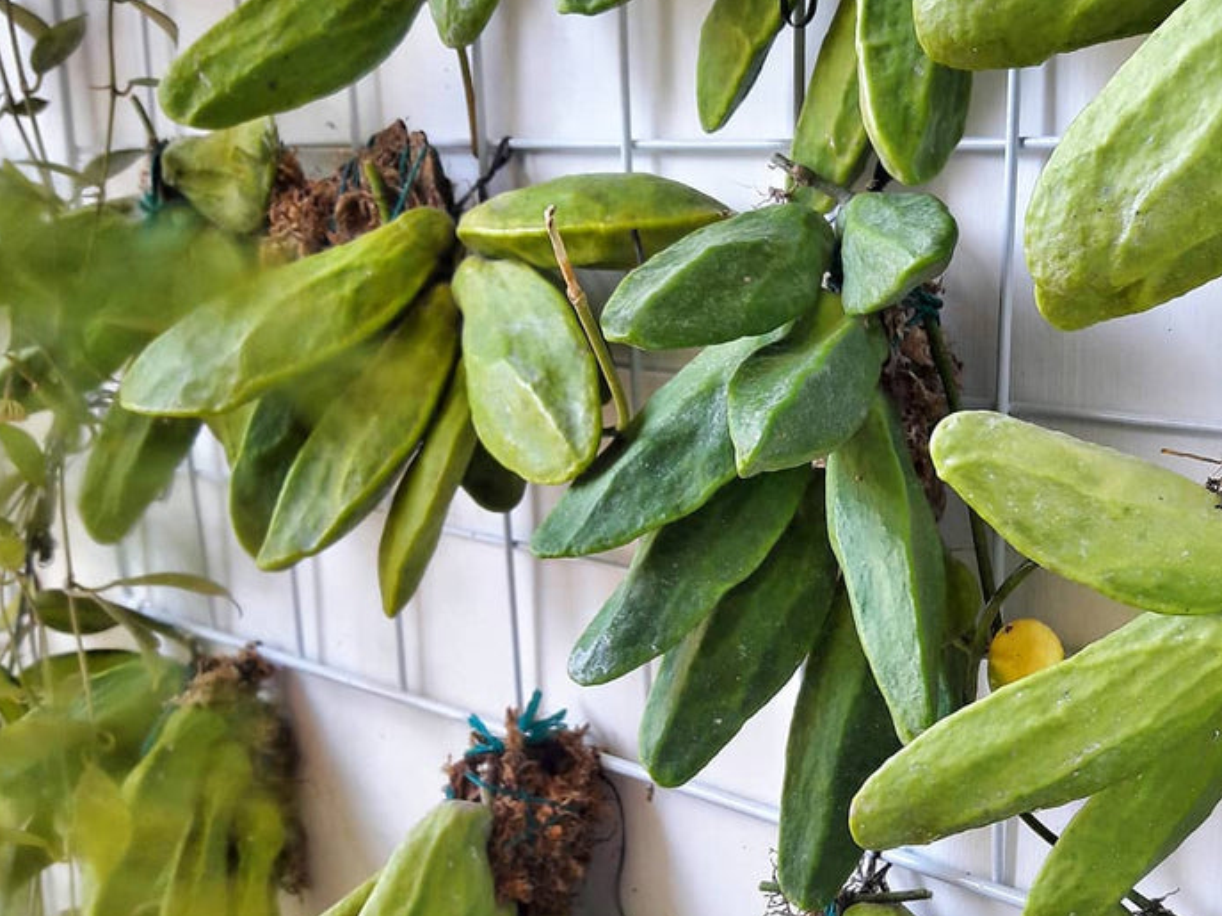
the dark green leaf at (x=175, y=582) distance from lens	62.7 cm
